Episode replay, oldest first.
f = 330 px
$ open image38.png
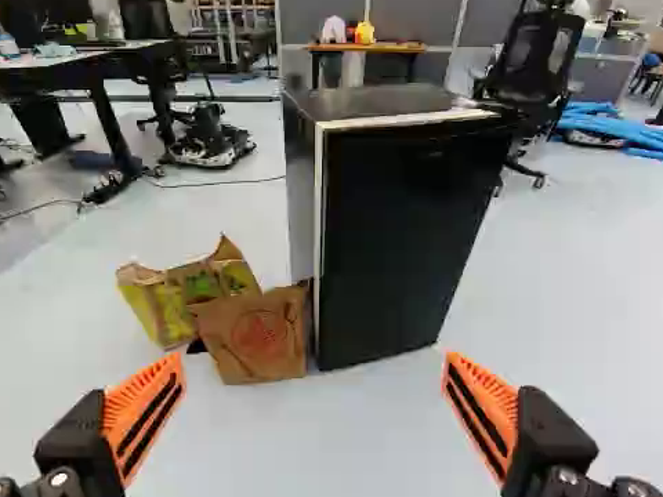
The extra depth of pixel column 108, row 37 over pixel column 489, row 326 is 2.8 ft.
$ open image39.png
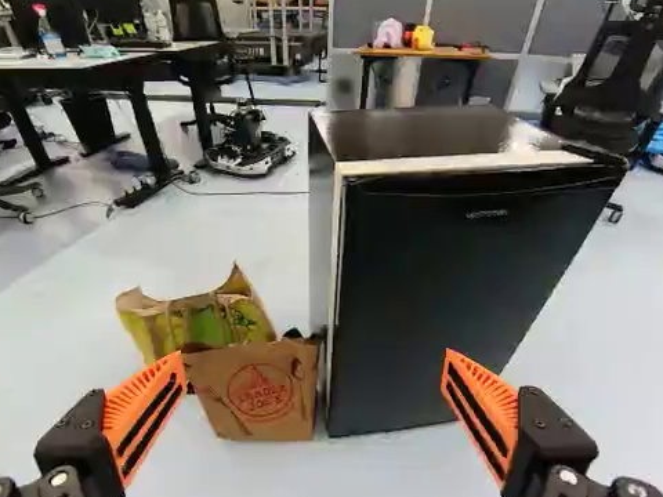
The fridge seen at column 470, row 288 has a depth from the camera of 2.1 ft.
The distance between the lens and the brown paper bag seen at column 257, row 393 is 2.7 ft.
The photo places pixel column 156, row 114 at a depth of 12.3 ft.
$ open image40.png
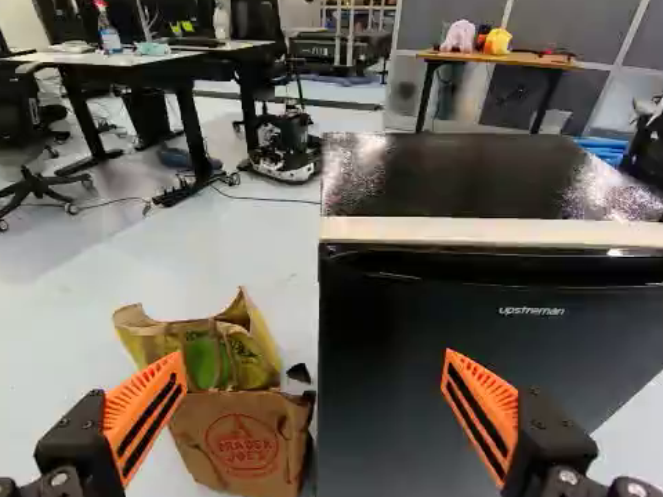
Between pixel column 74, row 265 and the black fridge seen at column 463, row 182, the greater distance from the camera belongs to pixel column 74, row 265.
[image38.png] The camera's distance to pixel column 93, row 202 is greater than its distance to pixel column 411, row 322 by 3.1 ft.
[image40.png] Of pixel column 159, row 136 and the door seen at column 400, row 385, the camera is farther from pixel column 159, row 136.
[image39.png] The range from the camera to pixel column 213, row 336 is 3.4 ft.
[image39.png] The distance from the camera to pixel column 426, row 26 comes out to 8.8 ft.
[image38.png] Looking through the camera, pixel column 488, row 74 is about 7.4 ft away.
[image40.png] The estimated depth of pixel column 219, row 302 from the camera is 4.4 ft.
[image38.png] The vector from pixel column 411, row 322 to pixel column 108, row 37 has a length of 8.4 ft.
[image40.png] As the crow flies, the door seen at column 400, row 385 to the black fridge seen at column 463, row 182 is 1.0 ft.
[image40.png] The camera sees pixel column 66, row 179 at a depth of 7.1 ft.
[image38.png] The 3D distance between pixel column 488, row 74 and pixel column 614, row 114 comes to 6.5 ft.
